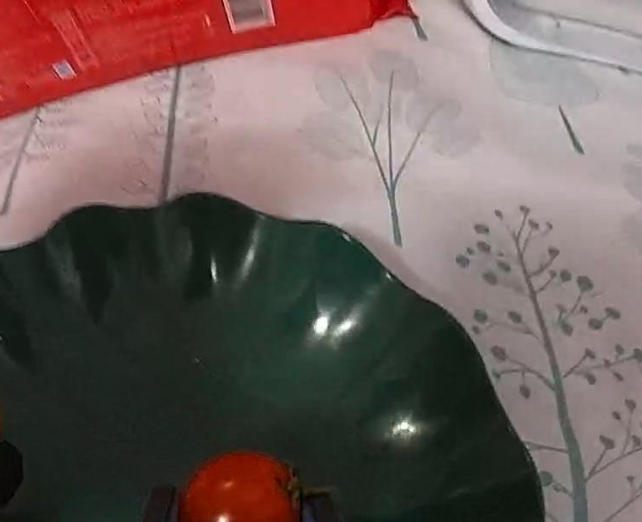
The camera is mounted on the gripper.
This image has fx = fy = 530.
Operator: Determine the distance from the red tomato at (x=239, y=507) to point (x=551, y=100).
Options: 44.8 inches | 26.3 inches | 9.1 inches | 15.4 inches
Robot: 9.1 inches
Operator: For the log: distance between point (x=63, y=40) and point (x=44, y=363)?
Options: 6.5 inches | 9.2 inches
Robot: 6.5 inches
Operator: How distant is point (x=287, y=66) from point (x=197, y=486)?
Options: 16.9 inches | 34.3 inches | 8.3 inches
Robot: 8.3 inches
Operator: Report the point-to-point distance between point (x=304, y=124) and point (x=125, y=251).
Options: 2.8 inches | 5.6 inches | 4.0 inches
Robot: 4.0 inches
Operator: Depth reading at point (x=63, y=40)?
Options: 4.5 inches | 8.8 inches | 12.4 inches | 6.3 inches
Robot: 8.8 inches
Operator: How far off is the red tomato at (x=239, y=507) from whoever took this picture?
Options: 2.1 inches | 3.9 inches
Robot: 3.9 inches
